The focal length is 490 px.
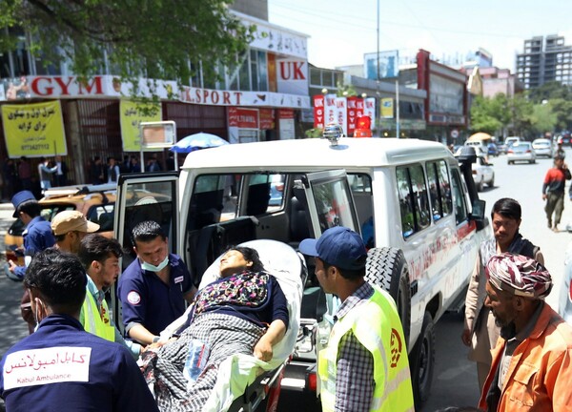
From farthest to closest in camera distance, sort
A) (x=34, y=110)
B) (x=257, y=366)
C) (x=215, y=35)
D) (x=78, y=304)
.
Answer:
(x=34, y=110) > (x=215, y=35) > (x=257, y=366) > (x=78, y=304)

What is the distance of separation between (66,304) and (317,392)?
1.68 meters

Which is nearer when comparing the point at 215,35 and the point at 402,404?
the point at 402,404

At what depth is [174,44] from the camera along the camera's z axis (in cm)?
1118

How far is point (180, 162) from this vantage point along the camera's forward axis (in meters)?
22.1

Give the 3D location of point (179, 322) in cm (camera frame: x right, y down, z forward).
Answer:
(-73, 80, 336)

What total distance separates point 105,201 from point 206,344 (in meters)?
5.04

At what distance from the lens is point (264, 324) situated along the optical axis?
327 centimetres

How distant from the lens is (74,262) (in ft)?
6.08

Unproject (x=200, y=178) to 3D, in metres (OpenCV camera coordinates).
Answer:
(-0.79, -0.25, 4.53)

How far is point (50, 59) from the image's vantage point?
13492 mm

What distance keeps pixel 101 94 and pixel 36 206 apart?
44.2 ft

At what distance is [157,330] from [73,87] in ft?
52.3

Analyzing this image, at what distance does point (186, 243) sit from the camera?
169 inches

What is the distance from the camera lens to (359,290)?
2.16 meters

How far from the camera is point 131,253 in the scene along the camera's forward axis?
14.5 ft

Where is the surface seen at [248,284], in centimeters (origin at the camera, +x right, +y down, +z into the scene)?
(-26, 55, 341)

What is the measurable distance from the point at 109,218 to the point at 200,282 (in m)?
3.80

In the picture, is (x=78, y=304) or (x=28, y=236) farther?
(x=28, y=236)

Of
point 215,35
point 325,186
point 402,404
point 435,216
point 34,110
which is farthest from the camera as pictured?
point 34,110

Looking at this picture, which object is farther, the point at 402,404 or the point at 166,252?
the point at 166,252

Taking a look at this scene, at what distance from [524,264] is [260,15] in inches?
1214

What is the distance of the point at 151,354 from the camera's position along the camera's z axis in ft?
9.04
